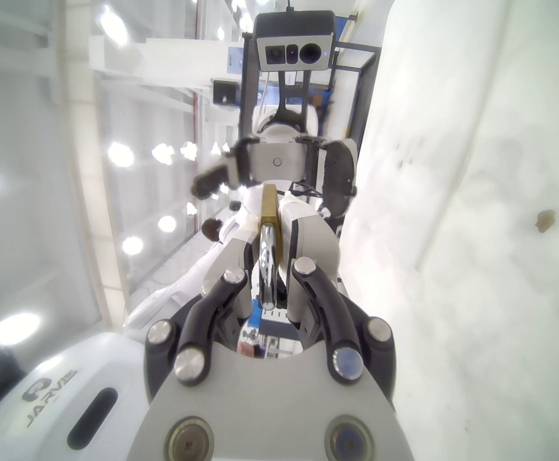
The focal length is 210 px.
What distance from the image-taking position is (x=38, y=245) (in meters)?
2.59

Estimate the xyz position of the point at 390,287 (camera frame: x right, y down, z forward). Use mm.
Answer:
(165, 93, 287)

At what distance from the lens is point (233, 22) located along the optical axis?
402.1 cm

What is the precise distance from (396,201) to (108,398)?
459mm

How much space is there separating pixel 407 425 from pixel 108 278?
169.96 inches

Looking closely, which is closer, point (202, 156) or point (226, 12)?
point (226, 12)

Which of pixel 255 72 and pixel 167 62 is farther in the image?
pixel 167 62

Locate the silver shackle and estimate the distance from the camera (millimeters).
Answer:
(266,261), 104 millimeters

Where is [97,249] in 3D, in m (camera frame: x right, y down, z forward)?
(-2.804, 0.466, 3.292)

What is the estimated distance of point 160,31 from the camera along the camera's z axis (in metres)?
3.71

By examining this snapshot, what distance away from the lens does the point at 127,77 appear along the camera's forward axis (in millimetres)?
3435

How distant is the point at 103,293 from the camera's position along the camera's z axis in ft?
11.15

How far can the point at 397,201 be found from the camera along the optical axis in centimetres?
29.8

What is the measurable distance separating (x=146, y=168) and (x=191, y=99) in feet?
7.05

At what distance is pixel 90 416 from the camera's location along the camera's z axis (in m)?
0.21

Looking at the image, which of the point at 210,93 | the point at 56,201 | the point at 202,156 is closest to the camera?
the point at 56,201

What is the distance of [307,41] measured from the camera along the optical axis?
16.0 cm

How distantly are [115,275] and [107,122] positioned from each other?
2.48 metres
